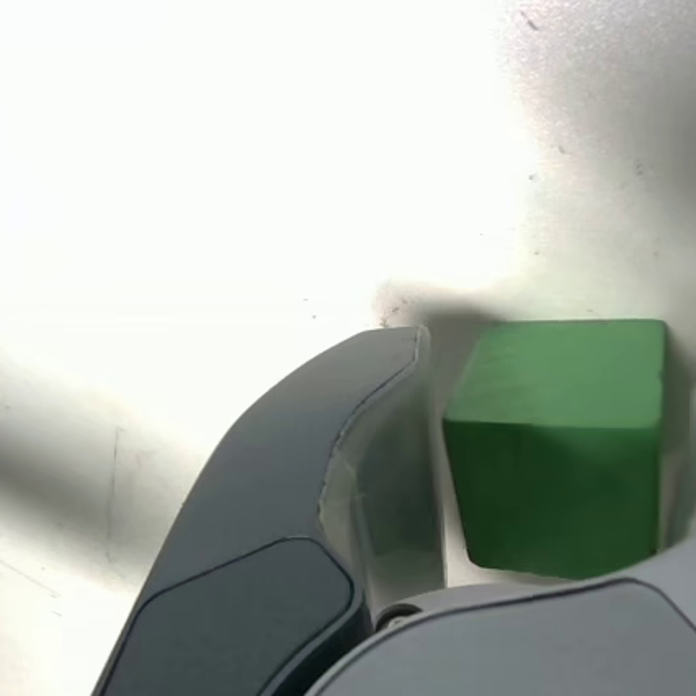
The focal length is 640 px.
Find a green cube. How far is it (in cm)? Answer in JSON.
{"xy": [562, 446], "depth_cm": 11.5}
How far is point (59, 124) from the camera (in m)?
0.159
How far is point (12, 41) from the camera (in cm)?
15.0
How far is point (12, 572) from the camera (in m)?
0.315
